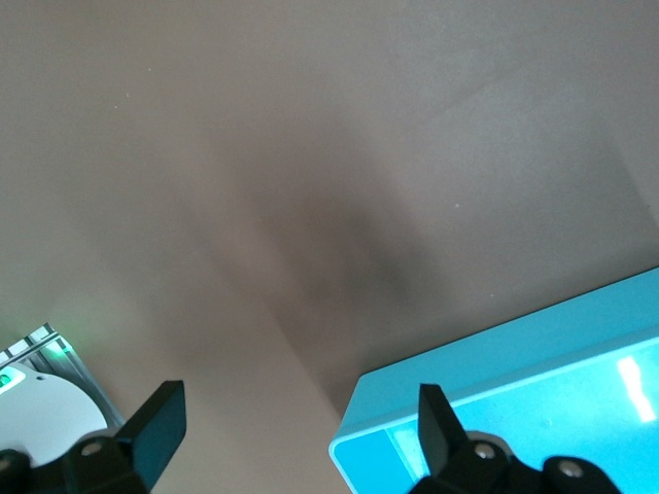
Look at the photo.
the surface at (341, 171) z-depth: 0.356 m
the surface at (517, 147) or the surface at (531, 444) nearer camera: the surface at (517, 147)
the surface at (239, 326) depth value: 0.419 m
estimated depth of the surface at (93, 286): 0.441 m
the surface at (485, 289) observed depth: 0.361 m
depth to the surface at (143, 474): 0.116 m
